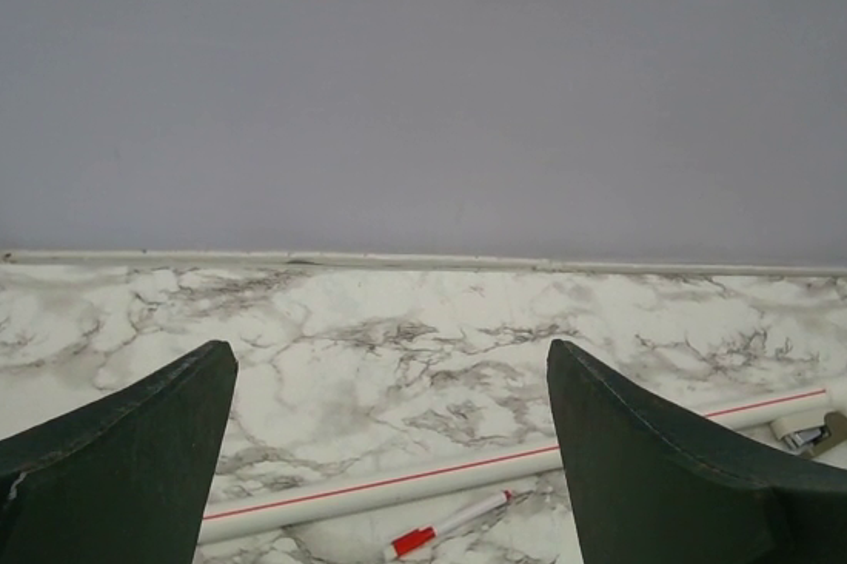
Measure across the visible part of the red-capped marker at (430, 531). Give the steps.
True size ~ 10.9 cm
Edge pixels: (386, 554), (508, 492)
Size in the image = sqrt((508 - 386)**2 + (554 - 492)**2) = 137 px
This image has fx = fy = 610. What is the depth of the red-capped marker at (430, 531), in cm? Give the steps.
Depth = focal length * true size / size in the image = 610 * 10.9 / 137 = 48.5 cm
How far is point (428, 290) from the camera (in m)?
0.611
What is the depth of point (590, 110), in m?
0.493
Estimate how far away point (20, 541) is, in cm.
6.8
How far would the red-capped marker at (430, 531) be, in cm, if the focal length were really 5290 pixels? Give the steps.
Depth = focal length * true size / size in the image = 5290 * 10.9 / 137 = 420.9 cm
